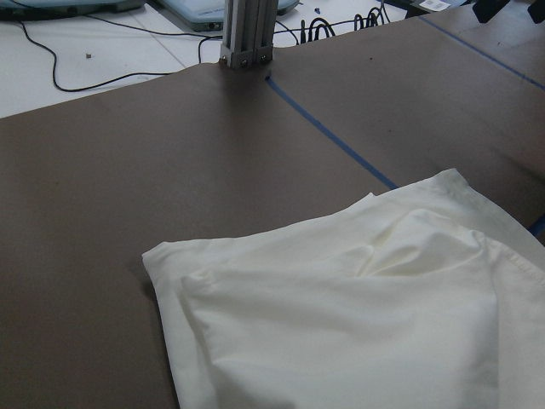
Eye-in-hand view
**Question:** Estimate the distance between the camera and the surface at (313, 210).
**Answer:** 37.5 centimetres.

**Question:** Estimate the distance between the camera and the cream fabric at pixel (358, 324).
**Answer:** 29.4 centimetres.

**Question:** Estimate the distance between the camera and the surface at (289, 165).
**Answer:** 41.3 centimetres.

**Question:** Estimate the distance between the camera and the aluminium post at pixel (248, 35).
**Answer:** 49.1 centimetres.

**Question:** Estimate the distance between the camera and the surface at (189, 213).
**Answer:** 35.3 centimetres.

